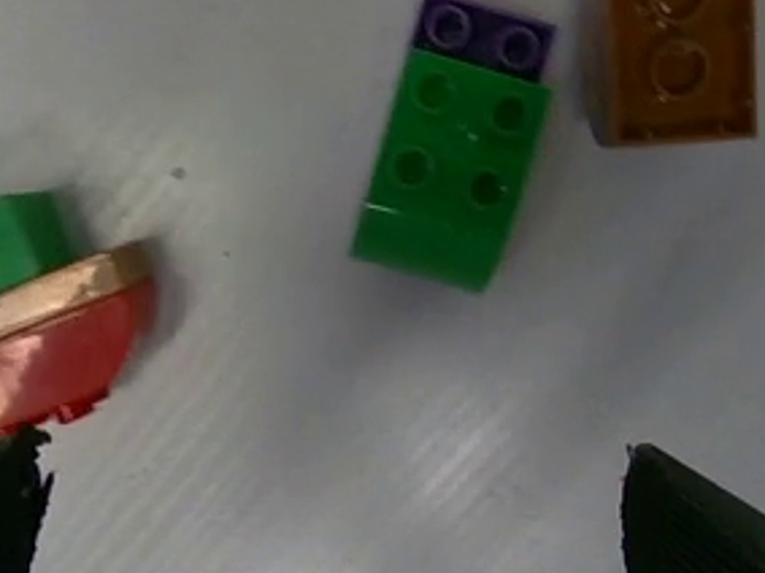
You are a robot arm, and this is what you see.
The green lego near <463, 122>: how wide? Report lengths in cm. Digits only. 3.0
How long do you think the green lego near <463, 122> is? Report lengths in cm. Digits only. 4.5
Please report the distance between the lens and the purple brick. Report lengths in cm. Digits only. 23.7
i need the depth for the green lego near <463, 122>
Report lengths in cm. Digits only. 22.2
